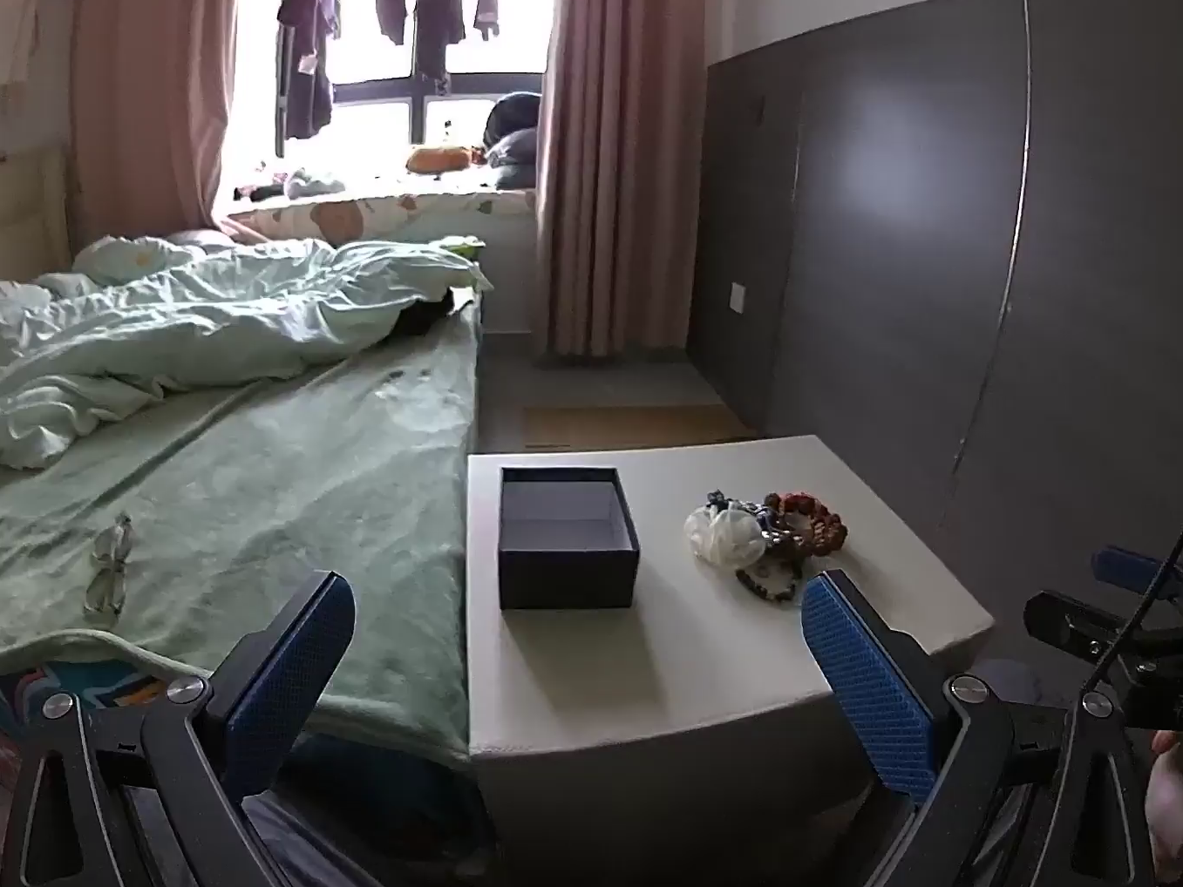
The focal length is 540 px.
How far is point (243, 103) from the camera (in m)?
1.71
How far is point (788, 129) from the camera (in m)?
1.21
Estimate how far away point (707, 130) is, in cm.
172.3
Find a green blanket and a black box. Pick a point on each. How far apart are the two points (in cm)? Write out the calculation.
Green blanket: at (248, 489), depth ≈ 49.4 cm
Black box: at (567, 540), depth ≈ 39.0 cm
Gap across the image ≈ 34.3 cm
Depth gap = 49.4 - 39.0 = 10.4 cm
Distance = √(gap across the image² + depth gap²) = √(34.3² + 10.4²) = 35.8 cm
